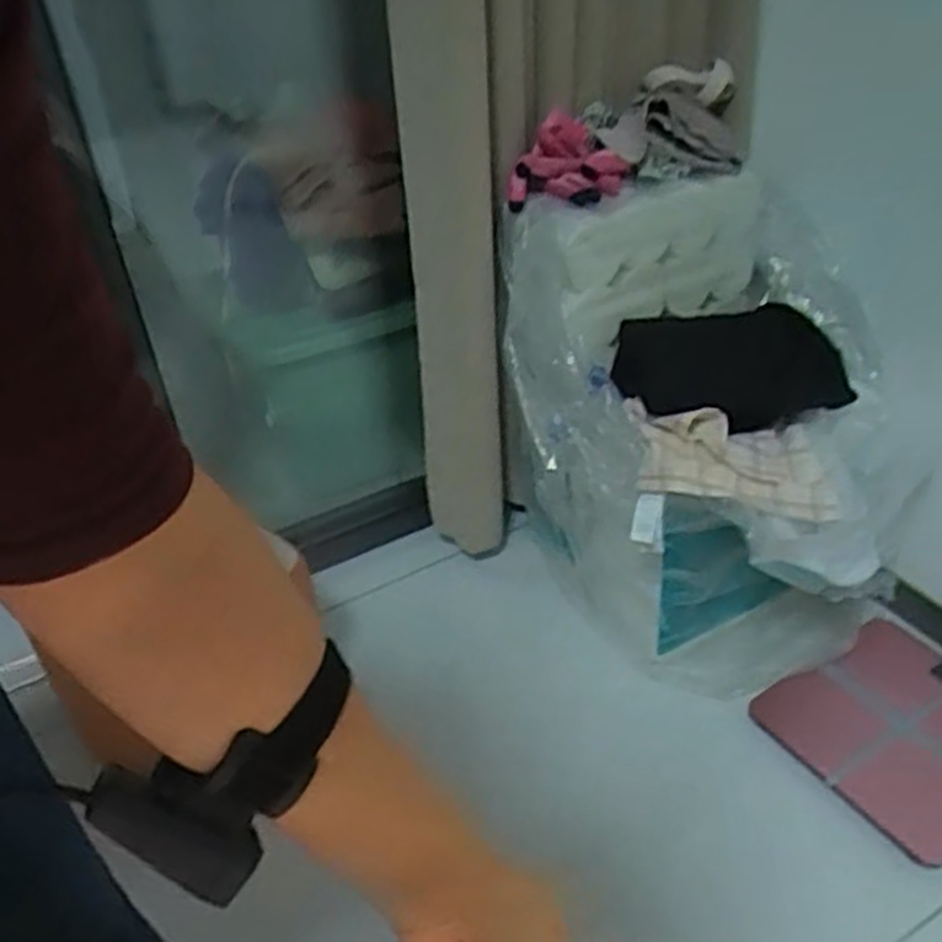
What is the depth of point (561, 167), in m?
1.067
